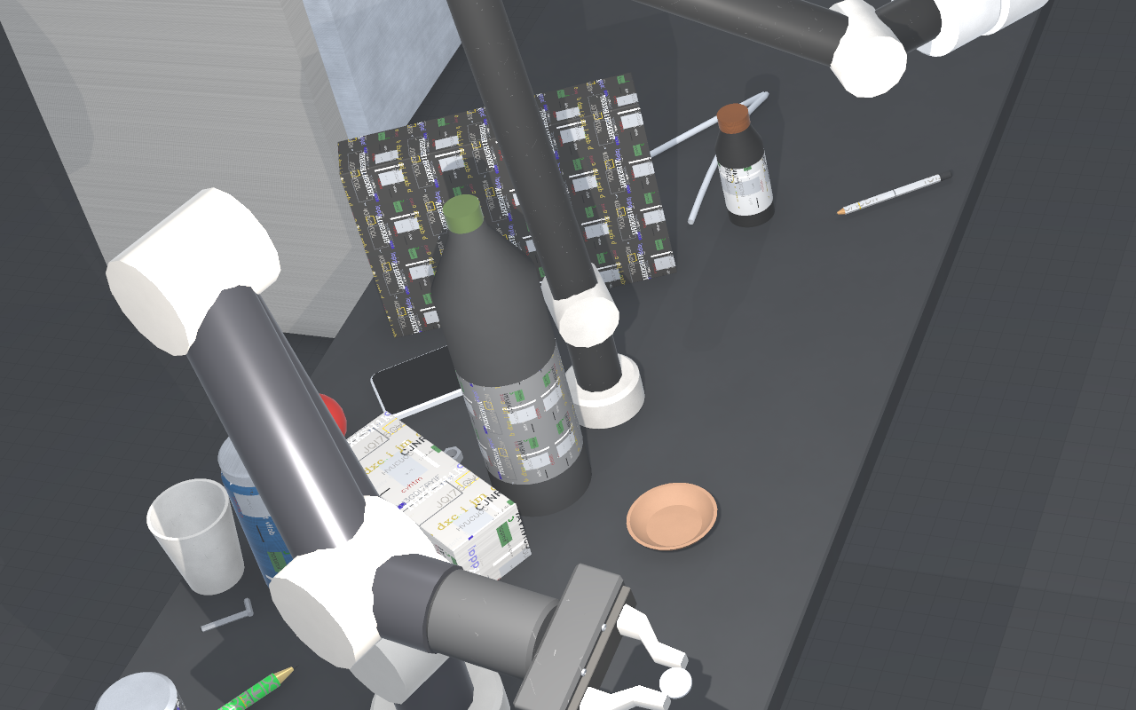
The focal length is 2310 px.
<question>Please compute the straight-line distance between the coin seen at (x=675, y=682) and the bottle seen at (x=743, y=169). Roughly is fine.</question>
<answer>about 0.8 meters</answer>
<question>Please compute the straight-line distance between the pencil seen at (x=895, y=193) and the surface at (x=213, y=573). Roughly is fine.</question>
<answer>about 0.7 meters</answer>
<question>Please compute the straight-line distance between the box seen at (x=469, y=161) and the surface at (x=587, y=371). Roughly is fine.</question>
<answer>about 0.2 meters</answer>
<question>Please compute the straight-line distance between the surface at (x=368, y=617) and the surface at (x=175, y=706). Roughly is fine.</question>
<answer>about 0.3 meters</answer>
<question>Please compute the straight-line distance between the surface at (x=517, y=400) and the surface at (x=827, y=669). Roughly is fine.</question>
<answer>about 1.0 meters</answer>
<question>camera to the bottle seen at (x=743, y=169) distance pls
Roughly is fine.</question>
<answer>about 2.2 meters</answer>
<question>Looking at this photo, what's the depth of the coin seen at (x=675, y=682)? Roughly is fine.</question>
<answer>about 1.5 meters</answer>
